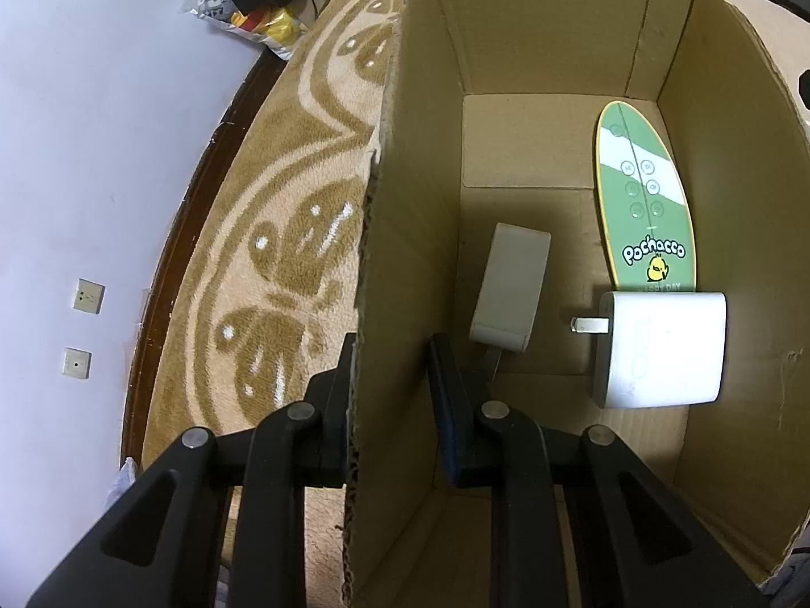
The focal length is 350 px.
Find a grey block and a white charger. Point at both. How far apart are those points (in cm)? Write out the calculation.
Grey block: pixel (510, 292), depth ≈ 13.0 cm
White charger: pixel (663, 349), depth ≈ 10.9 cm
Offset across the image ≈ 7.0 cm
Depth offset = 13.0 - 10.9 = 2.1 cm
Straight-line distance = √(offset across the image² + depth offset²) = √(7.0² + 2.1²) = 7.3 cm
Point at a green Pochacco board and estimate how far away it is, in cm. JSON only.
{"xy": [643, 201], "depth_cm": 14.9}
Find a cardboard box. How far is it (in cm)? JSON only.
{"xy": [561, 36], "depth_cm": 14.4}
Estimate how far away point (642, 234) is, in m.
0.146
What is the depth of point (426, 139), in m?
0.125
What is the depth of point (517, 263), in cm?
13.1
